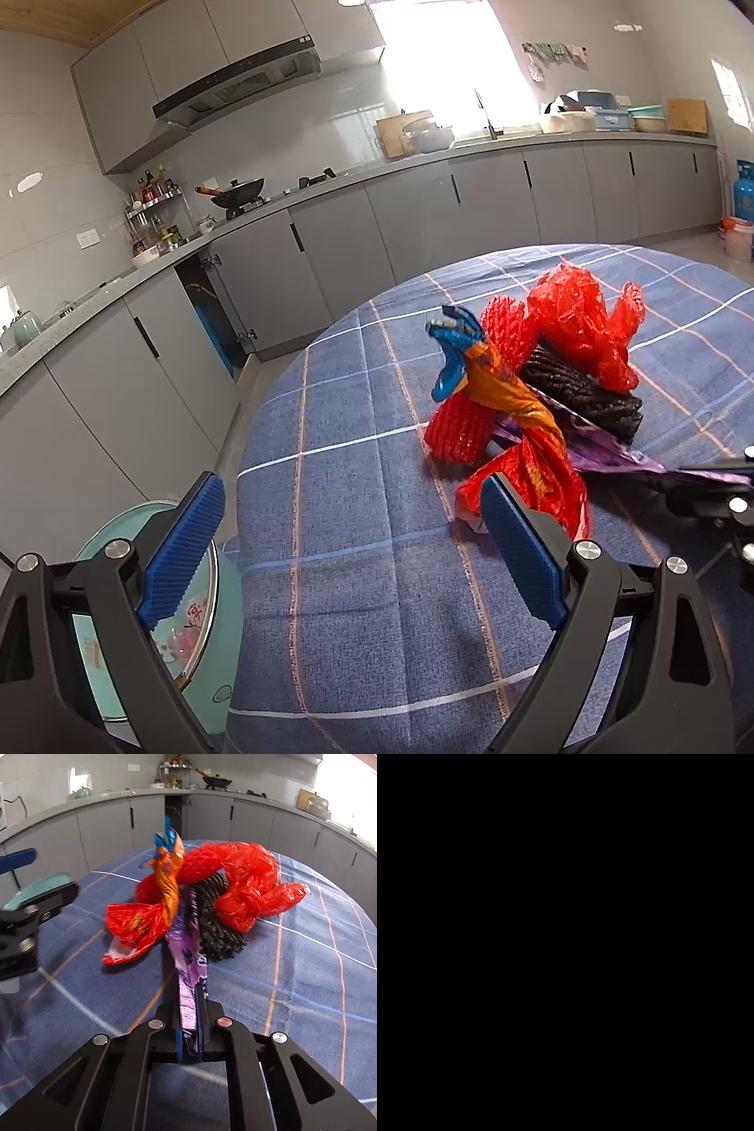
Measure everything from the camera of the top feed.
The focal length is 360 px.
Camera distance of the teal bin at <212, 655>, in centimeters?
About 15.1cm.
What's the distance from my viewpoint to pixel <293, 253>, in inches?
About 65.0in.
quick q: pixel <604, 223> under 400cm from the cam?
Yep.
